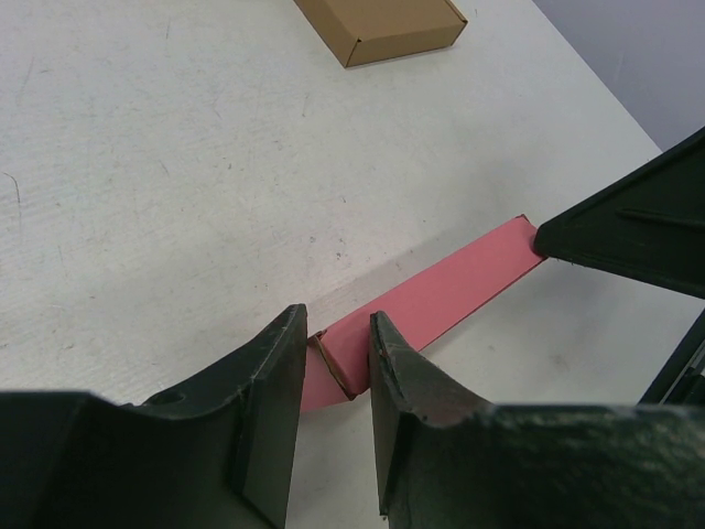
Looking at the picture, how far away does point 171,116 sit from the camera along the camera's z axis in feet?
0.822

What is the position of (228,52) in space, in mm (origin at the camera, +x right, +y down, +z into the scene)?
(-81, -145, 288)

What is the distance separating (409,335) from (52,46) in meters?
0.252

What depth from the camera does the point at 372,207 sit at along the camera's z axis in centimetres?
27.9

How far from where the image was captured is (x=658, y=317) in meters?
0.346

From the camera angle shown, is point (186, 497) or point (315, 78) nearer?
point (186, 497)

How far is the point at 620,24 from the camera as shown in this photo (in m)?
0.515

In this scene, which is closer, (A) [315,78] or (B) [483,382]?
(B) [483,382]

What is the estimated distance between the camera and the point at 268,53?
301 mm

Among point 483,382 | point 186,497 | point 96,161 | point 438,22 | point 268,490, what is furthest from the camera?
point 438,22

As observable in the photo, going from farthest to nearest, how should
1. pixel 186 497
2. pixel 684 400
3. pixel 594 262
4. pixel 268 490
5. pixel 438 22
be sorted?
1. pixel 438 22
2. pixel 684 400
3. pixel 594 262
4. pixel 268 490
5. pixel 186 497

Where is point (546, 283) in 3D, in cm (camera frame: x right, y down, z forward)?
(14.2, 1.0, 31.2)

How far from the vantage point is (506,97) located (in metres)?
0.392

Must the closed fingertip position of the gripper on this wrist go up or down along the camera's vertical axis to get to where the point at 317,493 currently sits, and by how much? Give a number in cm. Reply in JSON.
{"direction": "down", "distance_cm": 8.6}

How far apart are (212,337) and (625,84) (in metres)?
0.585

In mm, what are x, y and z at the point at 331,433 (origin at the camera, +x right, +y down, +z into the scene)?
(-9, 80, 212)

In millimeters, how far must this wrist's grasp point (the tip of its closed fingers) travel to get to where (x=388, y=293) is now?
27

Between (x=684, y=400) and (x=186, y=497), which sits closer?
(x=186, y=497)

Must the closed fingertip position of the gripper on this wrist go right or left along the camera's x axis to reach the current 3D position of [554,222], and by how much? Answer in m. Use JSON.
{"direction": "right", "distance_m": 0.094}

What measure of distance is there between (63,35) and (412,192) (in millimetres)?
228

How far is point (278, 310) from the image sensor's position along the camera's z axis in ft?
0.743

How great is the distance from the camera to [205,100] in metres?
0.264

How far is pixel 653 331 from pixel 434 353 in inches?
8.20

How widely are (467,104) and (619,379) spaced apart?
0.801 feet

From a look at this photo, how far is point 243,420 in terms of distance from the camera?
6.8 centimetres

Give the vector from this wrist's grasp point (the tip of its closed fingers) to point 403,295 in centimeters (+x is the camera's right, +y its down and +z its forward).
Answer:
(2.6, -0.7, 1.8)

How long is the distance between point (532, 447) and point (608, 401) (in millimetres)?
318
